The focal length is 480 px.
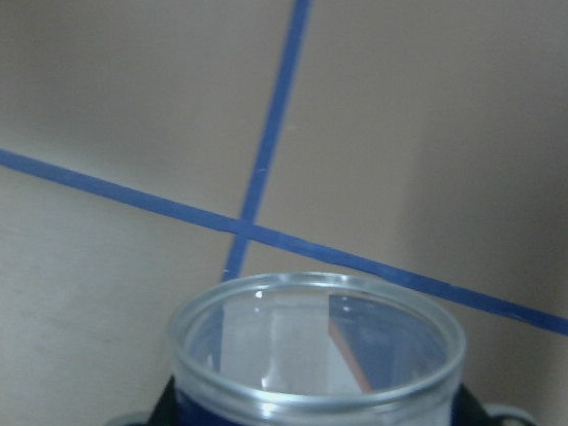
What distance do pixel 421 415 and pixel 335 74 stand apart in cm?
20.1

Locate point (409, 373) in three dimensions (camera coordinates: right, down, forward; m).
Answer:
(0.055, 0.070, 0.211)

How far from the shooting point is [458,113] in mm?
286

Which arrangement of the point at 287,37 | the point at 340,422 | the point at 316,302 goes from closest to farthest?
the point at 340,422
the point at 316,302
the point at 287,37

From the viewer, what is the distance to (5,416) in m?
0.298

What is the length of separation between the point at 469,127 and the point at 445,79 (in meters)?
0.031

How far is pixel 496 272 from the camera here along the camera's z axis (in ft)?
0.961

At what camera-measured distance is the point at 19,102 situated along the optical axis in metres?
0.284

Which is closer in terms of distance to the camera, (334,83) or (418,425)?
(418,425)

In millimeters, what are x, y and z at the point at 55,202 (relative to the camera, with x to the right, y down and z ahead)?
(-140, -7, 288)

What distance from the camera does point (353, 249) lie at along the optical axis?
11.46 inches

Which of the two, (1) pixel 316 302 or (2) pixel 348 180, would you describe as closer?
(1) pixel 316 302

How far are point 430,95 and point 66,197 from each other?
227mm

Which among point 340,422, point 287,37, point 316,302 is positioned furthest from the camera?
point 287,37

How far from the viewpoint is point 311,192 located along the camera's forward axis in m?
0.289

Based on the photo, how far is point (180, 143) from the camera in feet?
0.939

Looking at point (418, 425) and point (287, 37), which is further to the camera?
point (287, 37)

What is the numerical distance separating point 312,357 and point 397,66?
179 millimetres

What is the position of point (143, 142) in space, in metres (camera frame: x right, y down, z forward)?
(-0.085, -0.043, 0.286)

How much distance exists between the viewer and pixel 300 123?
0.937 ft

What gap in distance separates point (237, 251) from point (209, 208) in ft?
0.102

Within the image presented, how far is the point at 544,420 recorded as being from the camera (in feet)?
0.982

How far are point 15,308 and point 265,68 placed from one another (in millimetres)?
213
